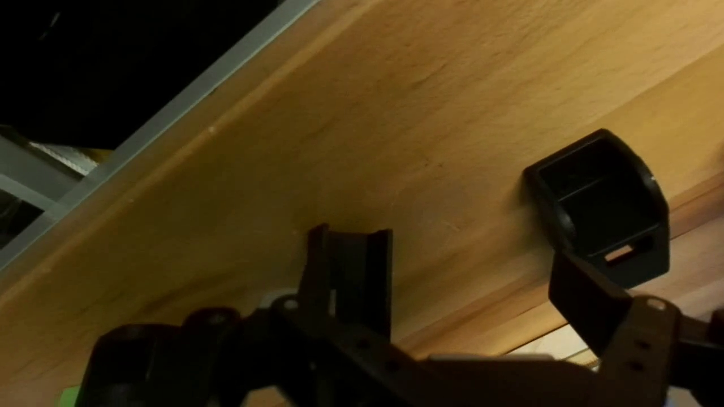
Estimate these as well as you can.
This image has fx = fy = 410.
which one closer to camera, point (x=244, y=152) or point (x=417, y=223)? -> point (x=244, y=152)
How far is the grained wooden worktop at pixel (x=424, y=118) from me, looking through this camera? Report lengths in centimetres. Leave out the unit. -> 18.4
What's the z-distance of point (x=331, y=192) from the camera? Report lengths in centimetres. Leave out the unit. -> 20.1
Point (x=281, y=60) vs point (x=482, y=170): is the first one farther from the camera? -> no
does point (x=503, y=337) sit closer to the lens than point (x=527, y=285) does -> no
